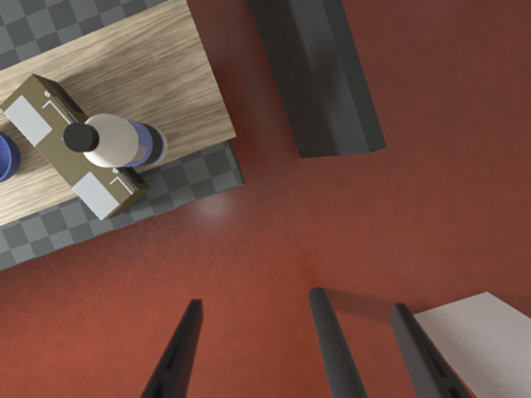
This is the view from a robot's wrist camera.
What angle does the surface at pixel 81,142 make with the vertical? approximately 90°
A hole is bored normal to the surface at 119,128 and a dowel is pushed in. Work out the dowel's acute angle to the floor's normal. approximately 63°
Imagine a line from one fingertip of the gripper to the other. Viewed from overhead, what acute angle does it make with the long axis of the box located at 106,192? approximately 49°
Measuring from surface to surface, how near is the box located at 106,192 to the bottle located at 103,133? approximately 0.010 meters
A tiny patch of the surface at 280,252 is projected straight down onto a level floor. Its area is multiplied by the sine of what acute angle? approximately 90°
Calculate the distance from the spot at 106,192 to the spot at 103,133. approximately 0.138 meters
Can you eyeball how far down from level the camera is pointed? approximately 83°
